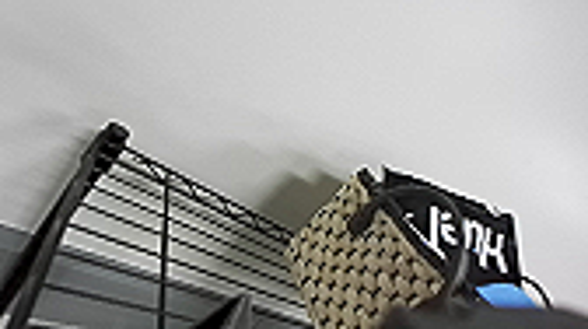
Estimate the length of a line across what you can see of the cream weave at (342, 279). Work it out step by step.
Real size ≈ 14.4 cm
Endpoints: (309, 308), (397, 233)
Size in the image = √((397 - 309)² + (308 - 233)²) = 116 px
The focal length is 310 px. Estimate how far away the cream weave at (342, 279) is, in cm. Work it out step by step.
Distance from the camera = focal length · real size / size in the image = 310 · 14.4 / 116 = 38.5 cm
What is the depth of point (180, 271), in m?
0.60
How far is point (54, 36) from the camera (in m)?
0.38
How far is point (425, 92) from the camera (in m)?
0.56
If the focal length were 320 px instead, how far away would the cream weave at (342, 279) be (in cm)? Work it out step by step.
Distance from the camera = focal length · real size / size in the image = 320 · 14.4 / 116 = 39.7 cm
